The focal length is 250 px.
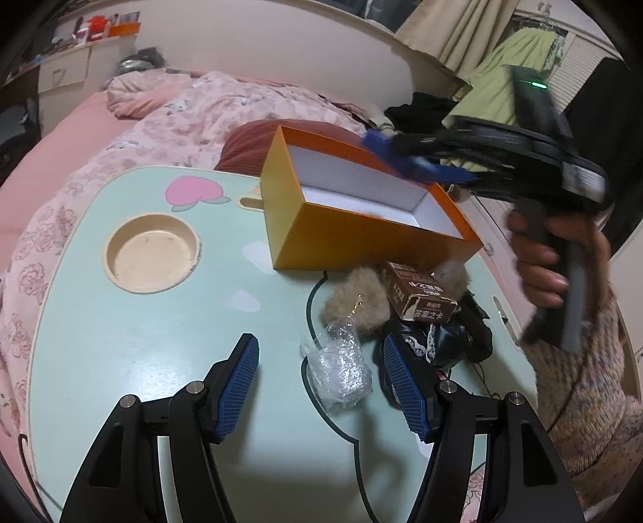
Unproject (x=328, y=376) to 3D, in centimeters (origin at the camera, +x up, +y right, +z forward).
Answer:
(-5.7, 0.4, 13.0)

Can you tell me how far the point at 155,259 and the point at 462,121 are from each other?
0.230 m

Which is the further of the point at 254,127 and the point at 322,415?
the point at 254,127

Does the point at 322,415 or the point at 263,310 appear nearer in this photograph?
the point at 322,415

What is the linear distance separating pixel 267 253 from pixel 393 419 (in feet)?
0.518

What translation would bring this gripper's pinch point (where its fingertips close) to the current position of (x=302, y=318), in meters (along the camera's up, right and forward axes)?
(0.003, -0.013, 0.041)

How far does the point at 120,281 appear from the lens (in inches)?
5.14

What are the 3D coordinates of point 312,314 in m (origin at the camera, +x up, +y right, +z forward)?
(-0.029, -0.007, 0.177)

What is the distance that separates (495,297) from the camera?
331mm

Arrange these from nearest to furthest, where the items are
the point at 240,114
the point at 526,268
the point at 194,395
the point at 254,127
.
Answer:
the point at 194,395 → the point at 526,268 → the point at 254,127 → the point at 240,114

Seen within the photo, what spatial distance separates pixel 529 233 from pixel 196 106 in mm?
699

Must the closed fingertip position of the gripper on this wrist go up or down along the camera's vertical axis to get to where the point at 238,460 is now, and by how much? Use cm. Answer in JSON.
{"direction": "down", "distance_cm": 6.4}

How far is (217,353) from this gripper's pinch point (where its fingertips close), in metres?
0.063

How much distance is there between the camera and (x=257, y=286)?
173 millimetres

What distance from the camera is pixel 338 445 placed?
0.402ft

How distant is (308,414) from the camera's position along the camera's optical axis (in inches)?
5.12

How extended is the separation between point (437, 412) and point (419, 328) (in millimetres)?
100

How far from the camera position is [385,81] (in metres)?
1.012

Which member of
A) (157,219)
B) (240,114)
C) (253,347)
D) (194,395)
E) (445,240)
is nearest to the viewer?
(194,395)

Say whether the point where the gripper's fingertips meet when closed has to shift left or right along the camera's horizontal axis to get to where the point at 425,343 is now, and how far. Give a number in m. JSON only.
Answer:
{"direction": "right", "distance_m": 0.070}

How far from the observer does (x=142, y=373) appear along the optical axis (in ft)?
0.344

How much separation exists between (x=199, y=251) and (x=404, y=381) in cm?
16.0

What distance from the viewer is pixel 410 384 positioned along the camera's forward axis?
0.077m

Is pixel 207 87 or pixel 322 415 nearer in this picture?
pixel 322 415

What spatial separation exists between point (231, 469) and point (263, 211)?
20.8 cm

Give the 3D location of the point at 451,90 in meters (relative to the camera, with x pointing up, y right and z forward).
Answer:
(1.079, 0.768, 1.015)

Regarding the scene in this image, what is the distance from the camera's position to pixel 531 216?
0.122 metres
